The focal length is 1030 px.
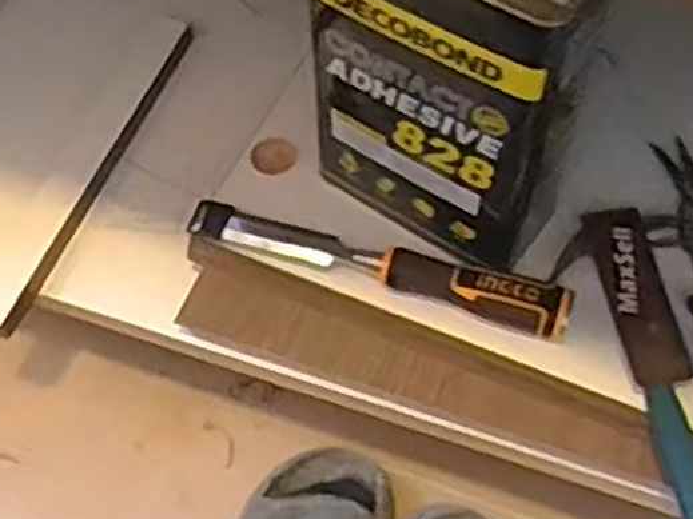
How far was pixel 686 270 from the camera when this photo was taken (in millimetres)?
723

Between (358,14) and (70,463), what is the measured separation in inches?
18.56

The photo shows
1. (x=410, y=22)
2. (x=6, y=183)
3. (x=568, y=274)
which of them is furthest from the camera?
(x=6, y=183)

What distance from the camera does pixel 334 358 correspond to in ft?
2.41

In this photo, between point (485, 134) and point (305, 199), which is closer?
point (485, 134)

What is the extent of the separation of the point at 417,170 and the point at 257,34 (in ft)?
0.97

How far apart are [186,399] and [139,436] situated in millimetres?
49

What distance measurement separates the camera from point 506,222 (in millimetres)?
687

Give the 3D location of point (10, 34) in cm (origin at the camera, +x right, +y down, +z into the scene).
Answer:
(-30.1, -20.2, 93.5)

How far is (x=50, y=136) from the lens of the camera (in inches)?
33.41

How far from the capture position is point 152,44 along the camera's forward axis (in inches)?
35.15

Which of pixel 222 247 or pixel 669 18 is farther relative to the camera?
pixel 669 18

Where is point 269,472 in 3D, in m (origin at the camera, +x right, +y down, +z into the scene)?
(-0.064, 0.176, 0.848)

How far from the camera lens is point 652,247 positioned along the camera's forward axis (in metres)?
0.73

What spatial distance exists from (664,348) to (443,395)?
15.3 cm

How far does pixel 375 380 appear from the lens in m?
0.73

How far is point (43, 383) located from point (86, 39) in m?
0.30

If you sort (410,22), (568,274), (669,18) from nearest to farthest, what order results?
(410,22)
(568,274)
(669,18)

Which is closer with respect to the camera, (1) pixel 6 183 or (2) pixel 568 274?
(2) pixel 568 274

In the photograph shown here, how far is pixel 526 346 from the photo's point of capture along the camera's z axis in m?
0.70

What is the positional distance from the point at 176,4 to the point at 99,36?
0.242 ft

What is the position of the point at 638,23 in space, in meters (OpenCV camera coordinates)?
(0.265, -0.214, 0.923)

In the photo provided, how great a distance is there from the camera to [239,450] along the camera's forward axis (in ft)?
2.84
